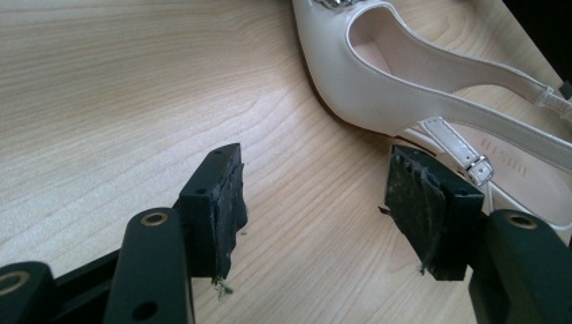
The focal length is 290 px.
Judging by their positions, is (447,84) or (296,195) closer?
(296,195)

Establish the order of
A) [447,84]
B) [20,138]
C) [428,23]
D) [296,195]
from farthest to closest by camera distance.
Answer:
1. [428,23]
2. [447,84]
3. [296,195]
4. [20,138]

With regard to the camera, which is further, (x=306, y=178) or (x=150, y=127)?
(x=306, y=178)

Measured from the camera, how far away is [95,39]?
0.477ft

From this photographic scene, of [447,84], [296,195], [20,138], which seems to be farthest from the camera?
[447,84]

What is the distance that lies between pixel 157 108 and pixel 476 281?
0.146 m

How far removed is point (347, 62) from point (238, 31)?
74 mm

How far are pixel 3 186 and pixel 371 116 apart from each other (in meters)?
0.174

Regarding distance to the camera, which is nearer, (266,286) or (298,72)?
(266,286)

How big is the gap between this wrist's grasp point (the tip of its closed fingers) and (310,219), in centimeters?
6.1

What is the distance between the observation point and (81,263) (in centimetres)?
11.3

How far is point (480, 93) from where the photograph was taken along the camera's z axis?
1.016 ft

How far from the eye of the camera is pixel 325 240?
16.4 centimetres

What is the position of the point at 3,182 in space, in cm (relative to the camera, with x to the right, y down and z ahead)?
(-10.8, 0.8, 11.1)

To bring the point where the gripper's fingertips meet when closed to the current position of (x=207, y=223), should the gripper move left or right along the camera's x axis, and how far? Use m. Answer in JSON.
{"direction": "left", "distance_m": 0.029}

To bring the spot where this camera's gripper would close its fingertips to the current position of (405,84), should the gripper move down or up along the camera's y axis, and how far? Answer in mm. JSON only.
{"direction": "up", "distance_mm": 43}

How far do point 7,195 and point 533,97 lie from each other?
9.58 inches

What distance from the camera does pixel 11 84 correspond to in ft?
0.403

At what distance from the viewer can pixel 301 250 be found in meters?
0.155

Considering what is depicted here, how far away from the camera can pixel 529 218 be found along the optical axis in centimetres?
6.7

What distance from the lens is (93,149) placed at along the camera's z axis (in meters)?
0.128

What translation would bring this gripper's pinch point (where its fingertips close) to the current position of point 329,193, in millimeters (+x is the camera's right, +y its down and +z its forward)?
(16, 17, 65)

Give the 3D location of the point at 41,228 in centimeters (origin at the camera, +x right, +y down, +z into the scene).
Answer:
(-9.4, 2.5, 11.1)

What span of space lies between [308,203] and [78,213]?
10.9 cm

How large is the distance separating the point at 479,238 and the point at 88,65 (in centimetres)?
17.1

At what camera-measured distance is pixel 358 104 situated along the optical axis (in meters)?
0.176

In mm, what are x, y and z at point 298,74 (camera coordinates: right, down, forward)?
(9, -59, 199)
